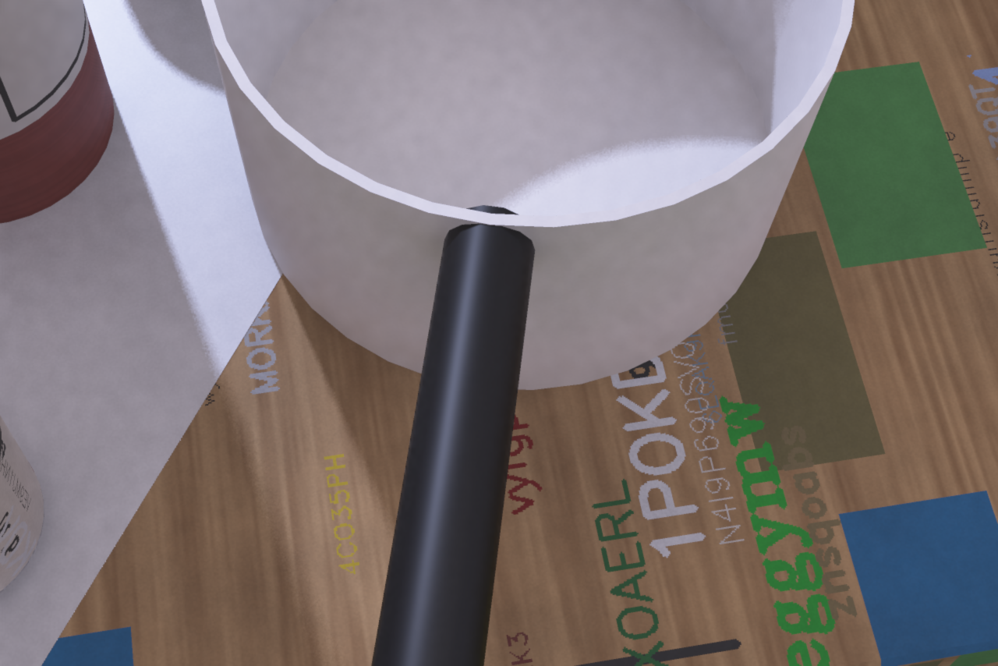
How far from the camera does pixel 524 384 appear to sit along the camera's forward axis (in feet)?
1.479

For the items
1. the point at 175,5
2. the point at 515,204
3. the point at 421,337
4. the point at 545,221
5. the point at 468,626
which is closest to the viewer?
the point at 468,626

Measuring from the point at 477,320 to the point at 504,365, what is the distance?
1.2cm

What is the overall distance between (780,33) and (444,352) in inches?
7.15

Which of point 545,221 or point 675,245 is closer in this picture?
point 545,221

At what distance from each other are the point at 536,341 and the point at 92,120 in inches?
6.07

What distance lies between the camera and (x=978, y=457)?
44.9cm

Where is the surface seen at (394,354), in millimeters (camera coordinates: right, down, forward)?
(-30, 6, 451)

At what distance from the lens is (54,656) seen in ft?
1.359

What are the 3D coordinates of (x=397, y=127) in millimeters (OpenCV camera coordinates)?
(-32, -64, 489)

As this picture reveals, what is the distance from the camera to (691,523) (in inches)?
17.20

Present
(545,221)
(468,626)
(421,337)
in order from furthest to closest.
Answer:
(421,337) > (545,221) > (468,626)

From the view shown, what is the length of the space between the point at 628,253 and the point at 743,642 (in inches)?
4.45

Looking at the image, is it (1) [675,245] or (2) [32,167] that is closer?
(1) [675,245]

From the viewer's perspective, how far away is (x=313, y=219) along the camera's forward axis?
1.333ft

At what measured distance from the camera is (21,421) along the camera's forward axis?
0.444 meters

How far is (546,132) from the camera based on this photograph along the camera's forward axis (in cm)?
49.0

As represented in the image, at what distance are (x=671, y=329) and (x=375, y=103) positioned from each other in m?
0.122

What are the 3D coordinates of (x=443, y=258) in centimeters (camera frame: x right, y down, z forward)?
(-1.3, -1.8, 37.1)

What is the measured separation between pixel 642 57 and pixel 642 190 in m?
0.051

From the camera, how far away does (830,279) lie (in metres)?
0.474

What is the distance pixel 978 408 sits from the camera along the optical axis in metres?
0.456
